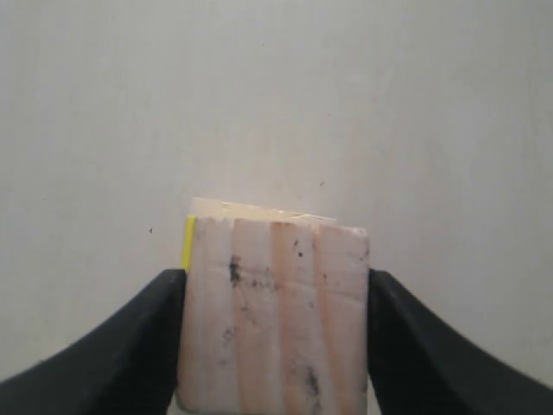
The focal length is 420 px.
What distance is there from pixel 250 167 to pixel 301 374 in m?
0.247

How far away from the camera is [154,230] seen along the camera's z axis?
0.299 meters

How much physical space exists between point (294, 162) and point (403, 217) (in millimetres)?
90

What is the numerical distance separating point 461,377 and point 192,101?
27.9 cm

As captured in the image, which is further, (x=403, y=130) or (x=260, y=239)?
(x=403, y=130)

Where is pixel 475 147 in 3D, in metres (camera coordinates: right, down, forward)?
(0.154, -0.031, 0.329)

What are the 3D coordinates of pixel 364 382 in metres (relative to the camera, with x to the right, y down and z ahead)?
(0.014, 0.030, 0.067)

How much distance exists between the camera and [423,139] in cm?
32.6

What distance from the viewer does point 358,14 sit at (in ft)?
1.109

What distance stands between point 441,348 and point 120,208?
26.0cm

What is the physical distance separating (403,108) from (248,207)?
0.143 m

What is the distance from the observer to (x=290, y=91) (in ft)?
1.060

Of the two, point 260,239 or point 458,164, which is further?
point 458,164

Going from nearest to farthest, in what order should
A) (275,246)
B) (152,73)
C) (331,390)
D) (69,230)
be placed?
(331,390) < (275,246) < (69,230) < (152,73)

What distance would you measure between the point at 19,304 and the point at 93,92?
15.3 cm

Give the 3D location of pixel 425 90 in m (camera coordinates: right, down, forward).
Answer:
(0.117, -0.076, 0.333)

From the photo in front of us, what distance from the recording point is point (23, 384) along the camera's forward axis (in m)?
0.065

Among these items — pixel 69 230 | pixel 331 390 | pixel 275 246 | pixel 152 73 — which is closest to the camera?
pixel 331 390

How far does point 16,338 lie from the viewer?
0.280m

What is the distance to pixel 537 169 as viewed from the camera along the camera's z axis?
33.0cm

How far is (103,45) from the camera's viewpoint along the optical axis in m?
0.317

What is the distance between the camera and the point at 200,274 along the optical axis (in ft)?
0.362

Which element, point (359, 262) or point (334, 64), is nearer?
point (359, 262)
